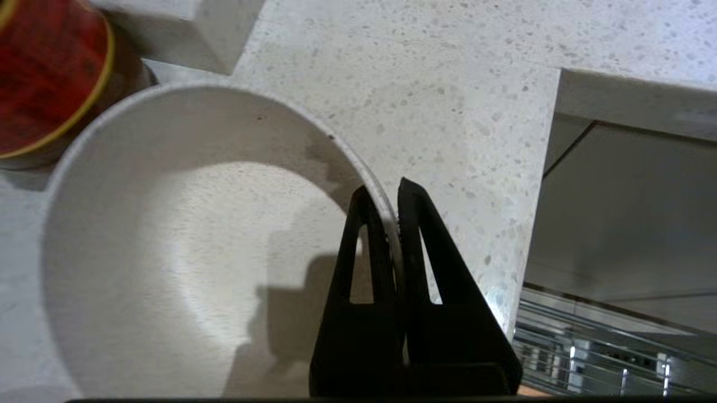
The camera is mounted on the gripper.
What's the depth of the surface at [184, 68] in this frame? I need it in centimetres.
Approx. 22.9 centimetres.
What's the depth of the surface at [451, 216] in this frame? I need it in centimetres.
Approx. 17.7 centimetres.
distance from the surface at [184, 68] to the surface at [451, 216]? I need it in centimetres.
Approx. 18.7 centimetres.
